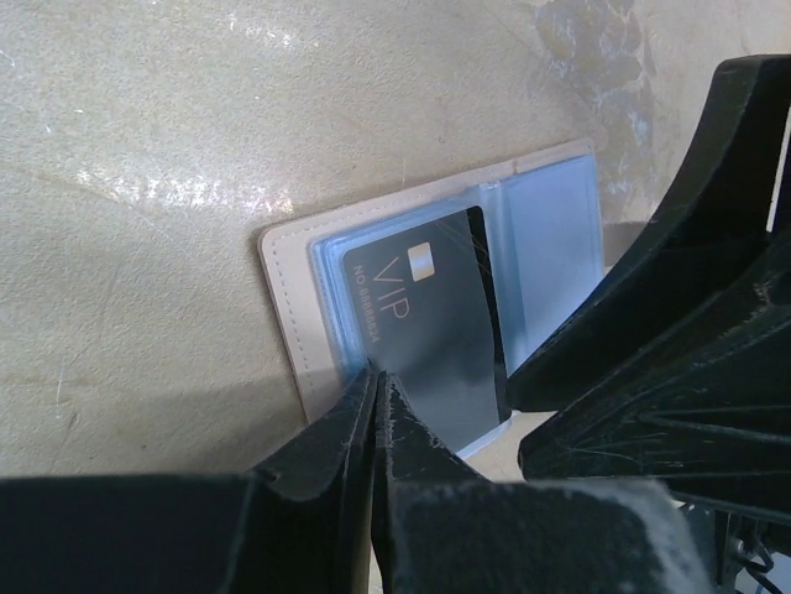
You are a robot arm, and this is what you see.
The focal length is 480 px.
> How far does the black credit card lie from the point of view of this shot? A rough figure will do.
16 cm
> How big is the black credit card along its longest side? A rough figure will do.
8 cm
